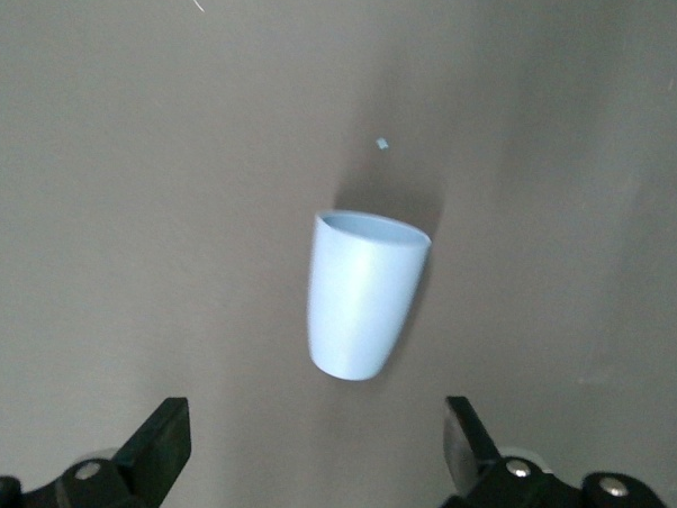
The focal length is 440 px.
(1) camera to the spot at pixel 390,220 distance pls
Answer in inches. Return JSON.
Solution: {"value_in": 12.5}
(2) How far does the camera sit from the spot at pixel 540,265 (inches)? Return JSON.
Solution: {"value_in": 13.7}
(3) Say the depth of the spot at pixel 149,220. Answer in inches. Return JSON.
Solution: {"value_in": 12.9}
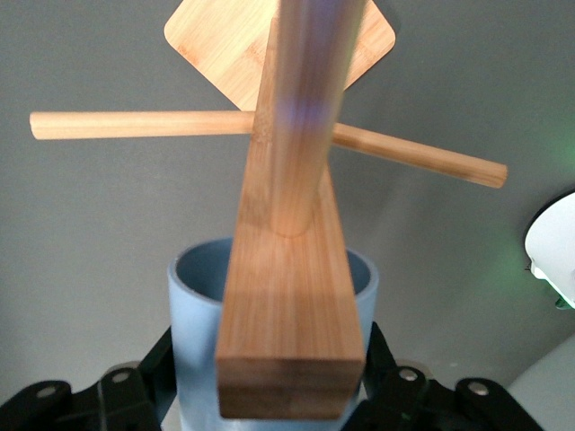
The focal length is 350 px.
(4) camera to the spot at pixel 23,105 distance pls
Answer in inches. Return JSON.
Solution: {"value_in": 14.4}
(5) How far does the camera sit from the spot at pixel 169,319 (inches)? Return JSON.
Solution: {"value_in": 23.5}
(6) Say the depth of the spot at pixel 123,95. Answer in inches. Return JSON.
Solution: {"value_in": 14.2}
